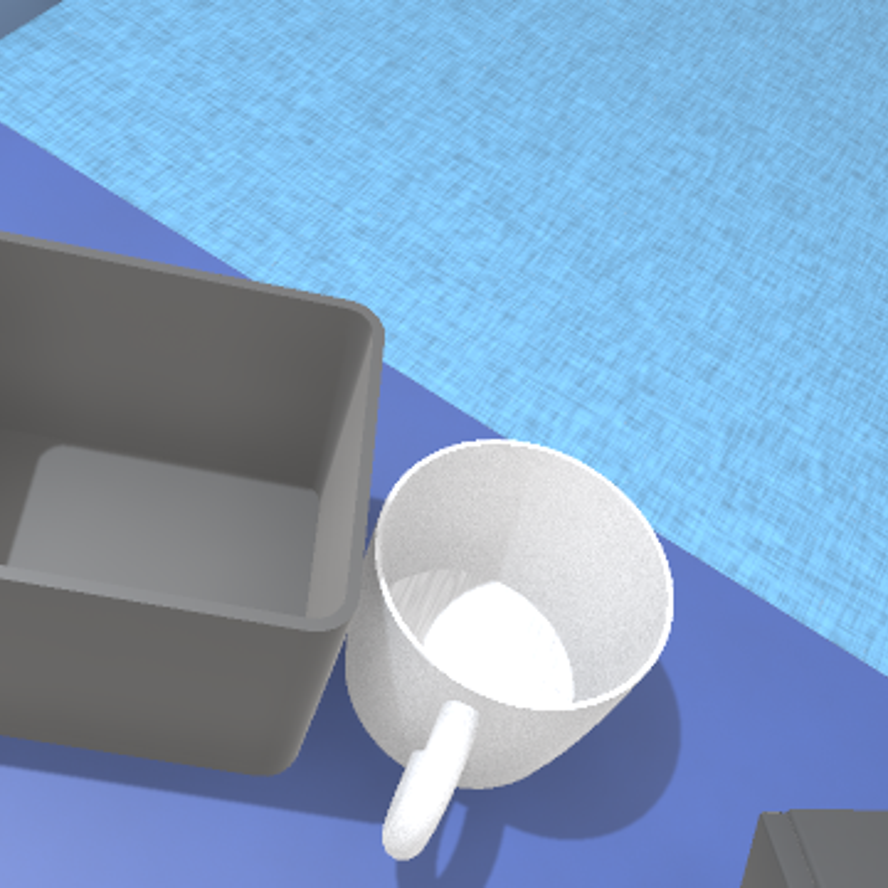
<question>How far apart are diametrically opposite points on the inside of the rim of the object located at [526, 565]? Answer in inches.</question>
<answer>3</answer>
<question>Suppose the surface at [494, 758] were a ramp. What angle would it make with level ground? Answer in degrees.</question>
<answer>86</answer>
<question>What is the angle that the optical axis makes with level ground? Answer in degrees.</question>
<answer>51</answer>
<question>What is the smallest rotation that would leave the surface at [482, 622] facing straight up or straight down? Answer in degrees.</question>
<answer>0</answer>
